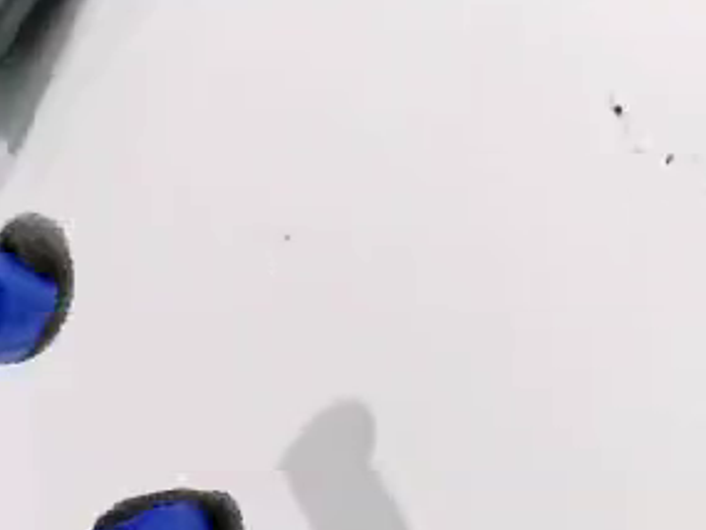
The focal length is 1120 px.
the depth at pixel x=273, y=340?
0.159 metres
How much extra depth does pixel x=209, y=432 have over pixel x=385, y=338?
0.025 metres
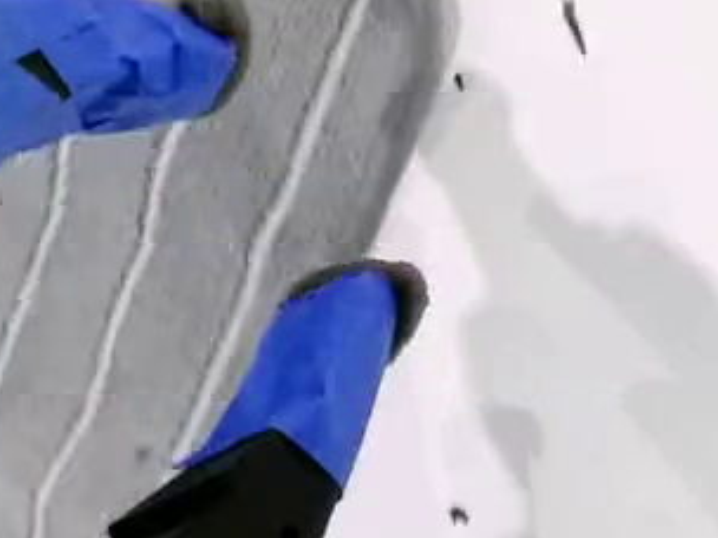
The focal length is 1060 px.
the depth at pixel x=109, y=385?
0.235 metres
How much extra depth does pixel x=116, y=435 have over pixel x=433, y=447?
0.046 metres
